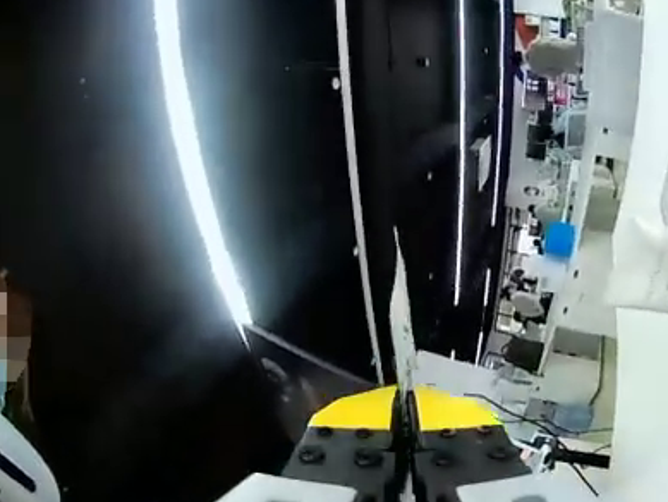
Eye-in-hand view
I'd like the distance from the camera to the point at (x=284, y=133). I need it in cm. Answer: 241
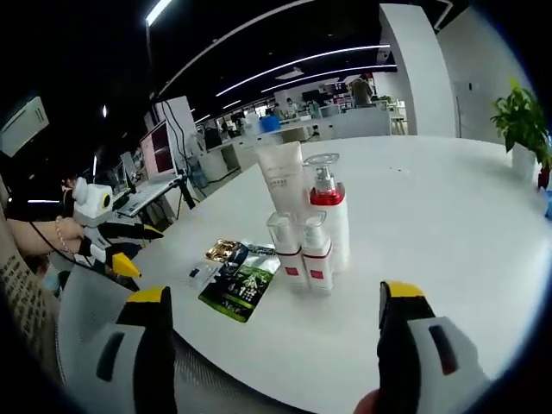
I'd like the distance from the camera to the dark green-and-black sachet @ (x=243, y=288). I need it in cm. Answer: 26
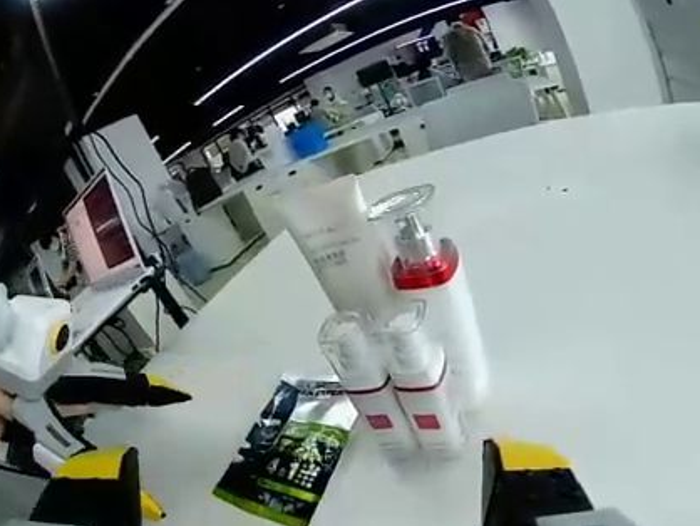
I'd like the distance from the camera to the tube @ (x=329, y=243). I need it in cm. Answer: 22
